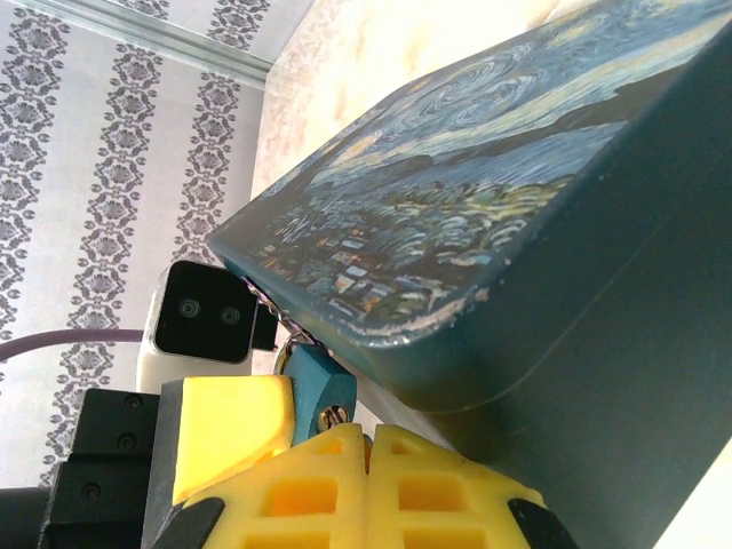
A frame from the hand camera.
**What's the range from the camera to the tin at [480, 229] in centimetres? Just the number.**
7.2

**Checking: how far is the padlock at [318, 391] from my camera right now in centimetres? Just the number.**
11.0

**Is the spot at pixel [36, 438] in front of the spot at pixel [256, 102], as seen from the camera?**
yes

